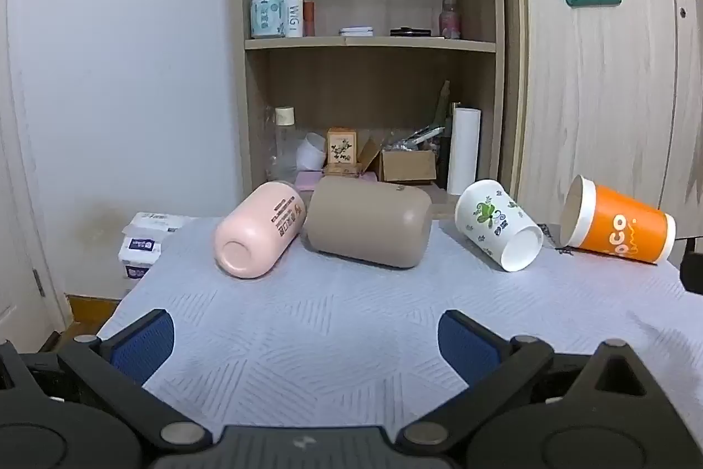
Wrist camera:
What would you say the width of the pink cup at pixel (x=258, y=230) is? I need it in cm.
5.9 cm

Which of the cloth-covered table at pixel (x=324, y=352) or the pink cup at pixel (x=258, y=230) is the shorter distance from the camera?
the cloth-covered table

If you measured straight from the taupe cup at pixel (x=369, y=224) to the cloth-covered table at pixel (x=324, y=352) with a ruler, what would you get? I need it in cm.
13.2 cm

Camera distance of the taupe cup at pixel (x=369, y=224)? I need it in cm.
36.4 cm

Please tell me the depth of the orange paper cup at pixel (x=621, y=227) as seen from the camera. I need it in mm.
340 mm

